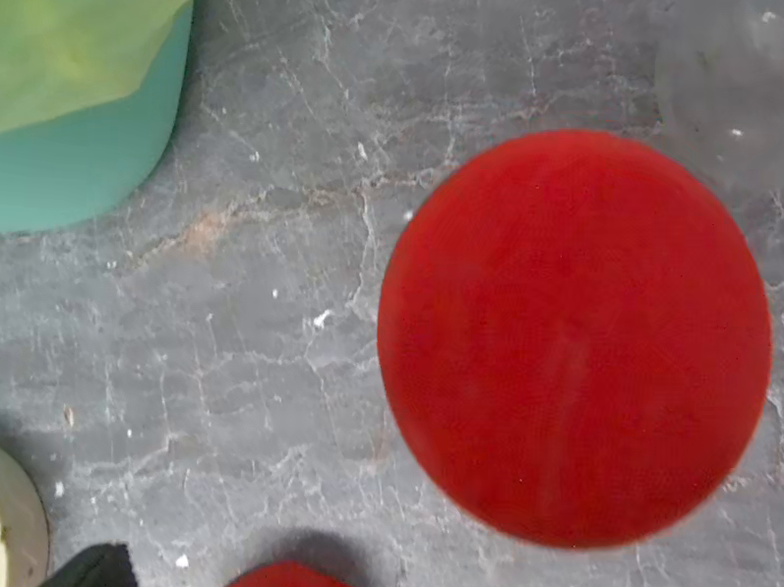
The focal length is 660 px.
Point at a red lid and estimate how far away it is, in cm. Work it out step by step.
Location: (572, 303)
Opposite edges: (399, 427), (749, 252)
Apparent size = √((749 − 399)² + (427 − 252)²) = 391 px
Real size ≈ 6.4 cm
Distance from the camera = focal length × real size / apparent size = 660 × 6.4 / 391 = 10.8 cm
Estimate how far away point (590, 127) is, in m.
0.243
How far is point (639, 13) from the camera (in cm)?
24.6
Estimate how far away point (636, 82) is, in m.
0.244
